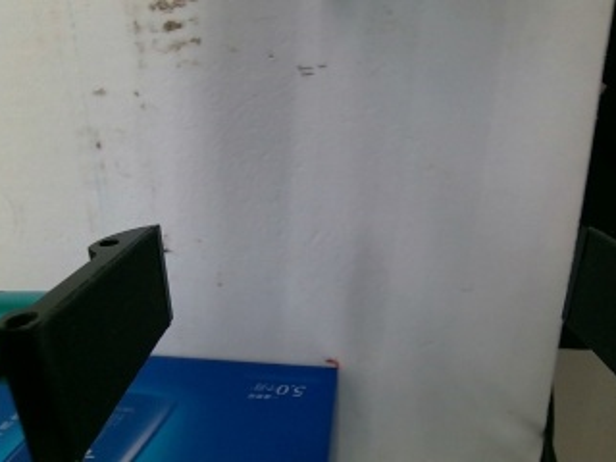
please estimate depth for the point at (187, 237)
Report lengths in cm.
Looks like 27.3 cm.
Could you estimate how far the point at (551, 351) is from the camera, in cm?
The camera is 26.2 cm from the point at (551, 351).
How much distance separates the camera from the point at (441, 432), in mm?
It's 286 mm away.
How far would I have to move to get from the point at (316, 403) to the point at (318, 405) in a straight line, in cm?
0.3 cm or so.
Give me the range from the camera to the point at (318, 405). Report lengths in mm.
It's about 243 mm away.
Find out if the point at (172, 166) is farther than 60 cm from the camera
Nope.
